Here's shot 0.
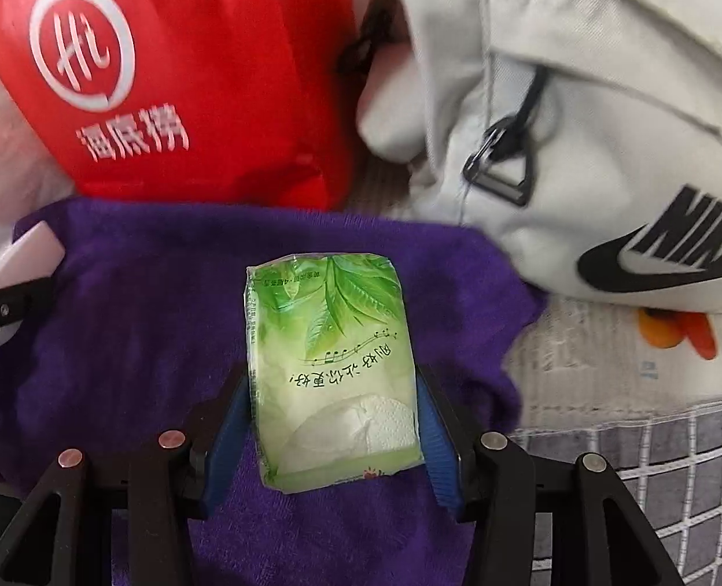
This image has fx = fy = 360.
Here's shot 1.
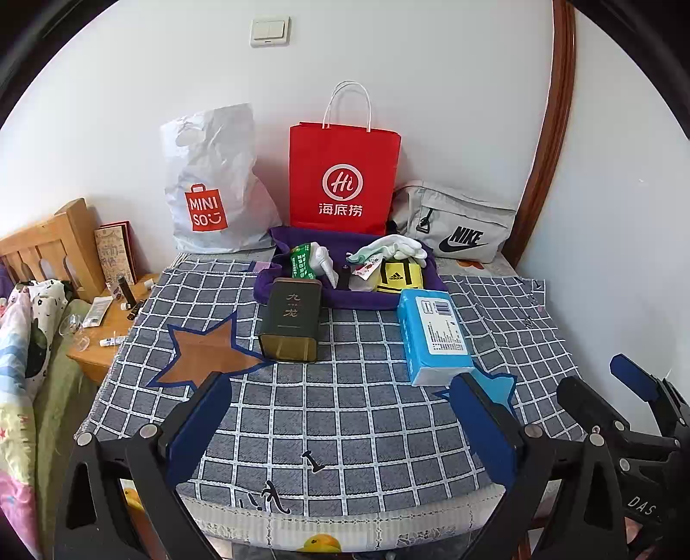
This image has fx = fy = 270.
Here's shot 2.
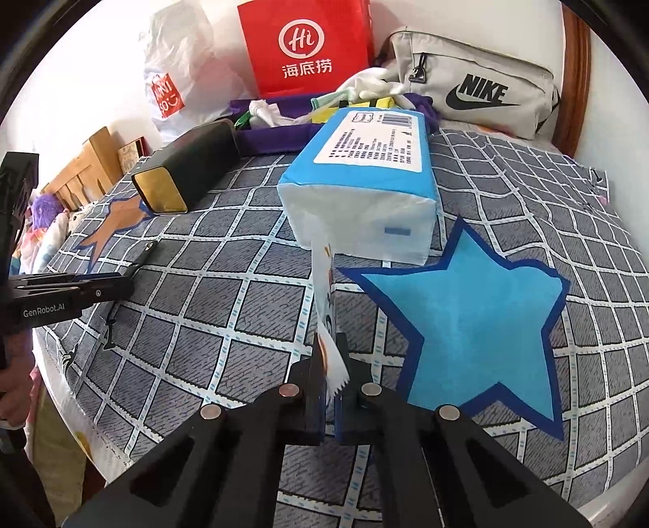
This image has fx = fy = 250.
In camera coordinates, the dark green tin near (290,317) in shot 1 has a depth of 36.1 cm.
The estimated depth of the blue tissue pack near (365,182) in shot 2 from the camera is 12.2 cm.
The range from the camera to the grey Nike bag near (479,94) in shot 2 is 28.1 cm.
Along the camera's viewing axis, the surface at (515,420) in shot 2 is 8.3 cm out.
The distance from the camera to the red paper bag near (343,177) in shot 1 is 51.6 cm.
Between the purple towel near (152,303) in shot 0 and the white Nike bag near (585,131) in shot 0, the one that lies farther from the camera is the purple towel.
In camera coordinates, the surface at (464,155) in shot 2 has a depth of 24.5 cm.
